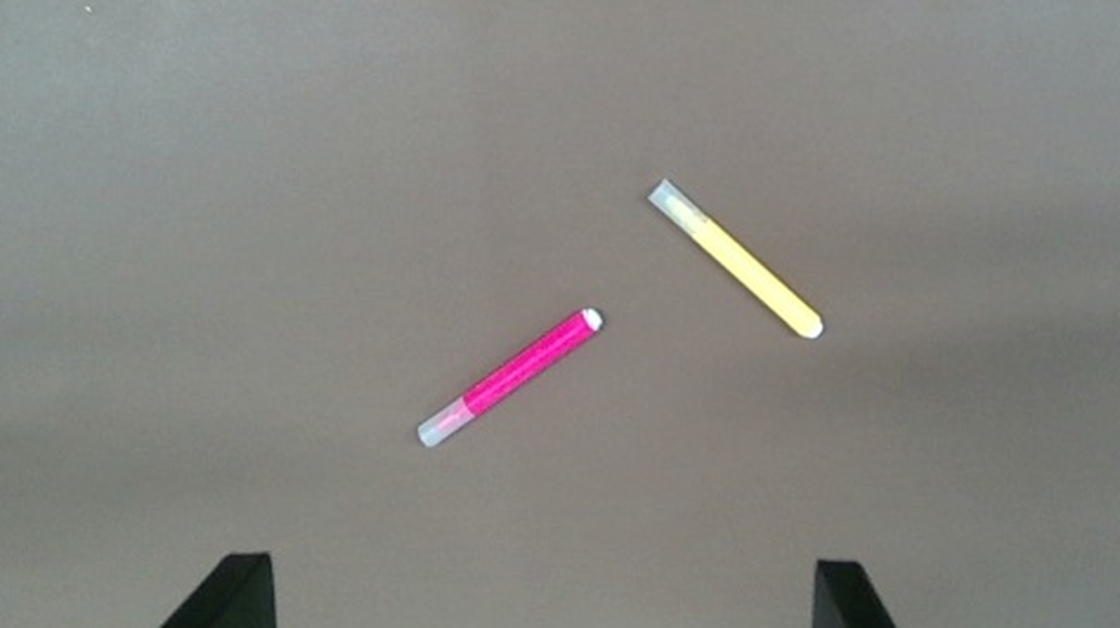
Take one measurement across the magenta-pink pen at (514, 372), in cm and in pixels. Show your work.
Real size ≈ 13.8 cm
Edge pixels: (420, 439), (598, 314)
Size in pixels = √((598 - 420)² + (439 - 314)²) = 218 px
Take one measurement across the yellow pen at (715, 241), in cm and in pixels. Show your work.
Real size ≈ 13.3 cm
Edge pixels: (655, 187), (819, 333)
Size in pixels = √((819 - 655)² + (333 - 187)²) = 220 px
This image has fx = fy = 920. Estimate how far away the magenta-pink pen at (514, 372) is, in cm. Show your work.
Depth = focal length · real size / size in pixels = 920 · 13.8 / 218 = 58.2 cm
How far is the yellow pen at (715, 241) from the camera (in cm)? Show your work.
Depth = focal length · real size / size in pixels = 920 · 13.3 / 220 = 55.6 cm
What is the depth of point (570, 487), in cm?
58.3
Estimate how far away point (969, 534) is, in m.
0.59
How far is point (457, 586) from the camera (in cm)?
59.7
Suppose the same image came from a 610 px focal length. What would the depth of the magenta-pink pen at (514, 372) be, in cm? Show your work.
Depth = focal length · real size / size in pixels = 610 · 13.8 / 218 = 38.6 cm
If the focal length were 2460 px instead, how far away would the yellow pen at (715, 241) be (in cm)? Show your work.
Depth = focal length · real size / size in pixels = 2460 · 13.3 / 220 = 148.7 cm
